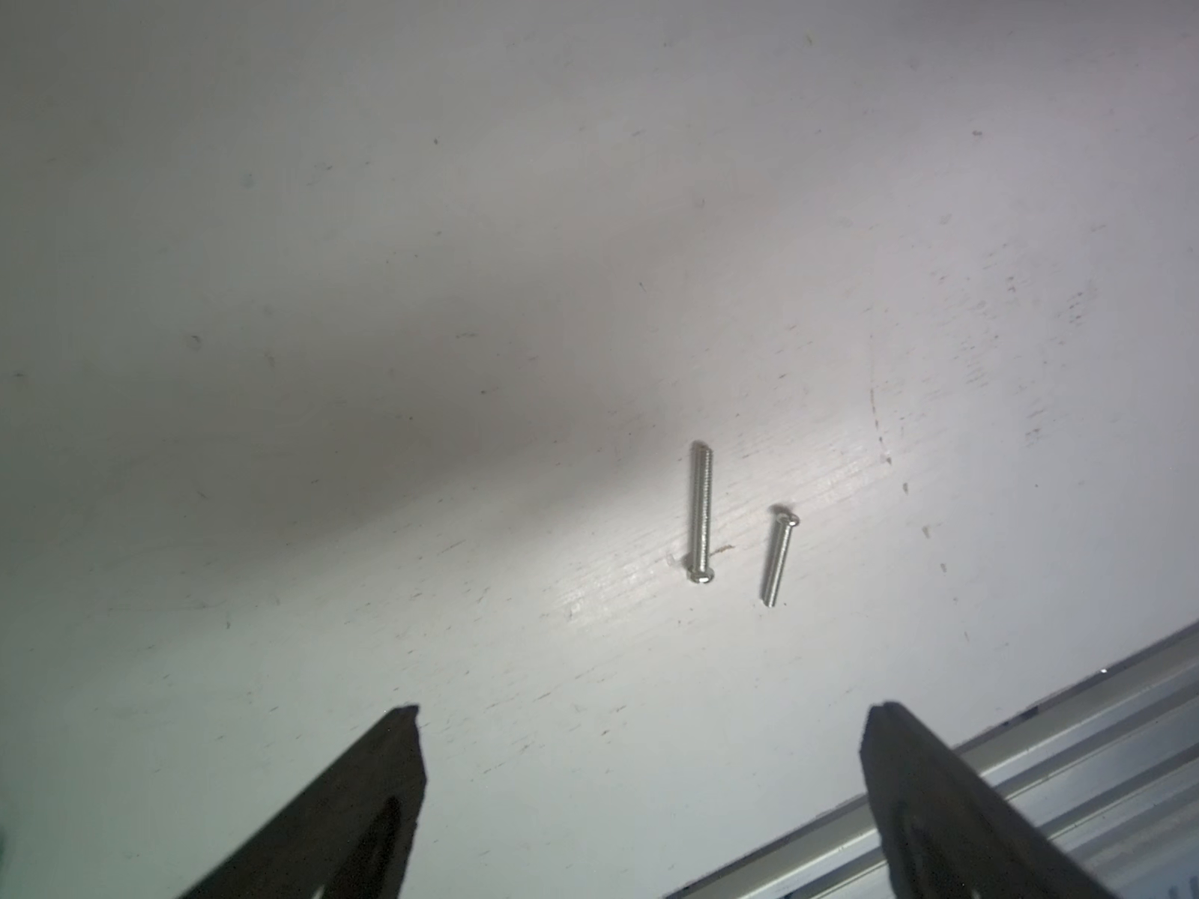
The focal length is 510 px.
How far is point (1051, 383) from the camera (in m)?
0.181
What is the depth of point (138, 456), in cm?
14.9
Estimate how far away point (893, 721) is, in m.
0.087
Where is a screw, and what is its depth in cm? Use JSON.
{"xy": [786, 519], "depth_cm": 17.4}
